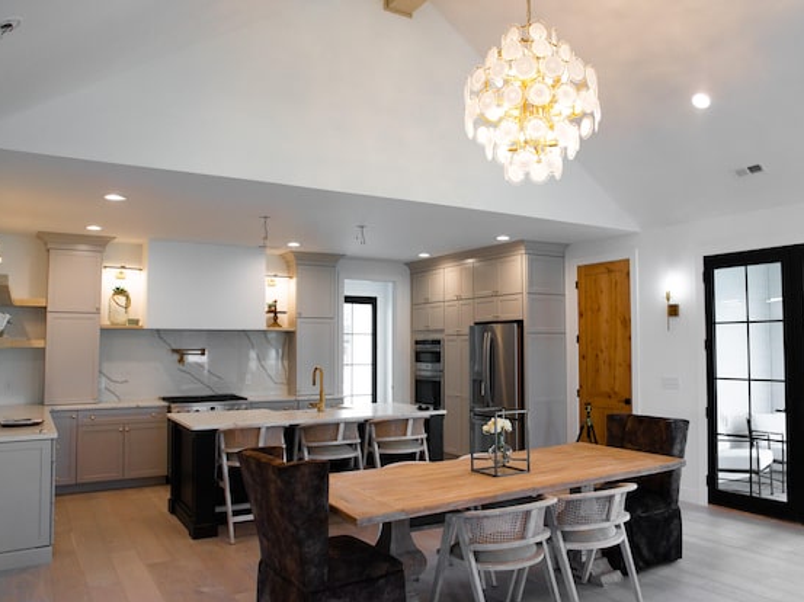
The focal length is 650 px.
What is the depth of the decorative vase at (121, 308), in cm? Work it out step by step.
Opposite edges: (120, 291), (118, 325)
Real span ≈ 37.3 cm
Apparent span = √((120 - 118)² + (325 - 291)²) = 34 px
Depth = focal length × real span / apparent span = 650 × 37.3 / 34 = 713.1 cm
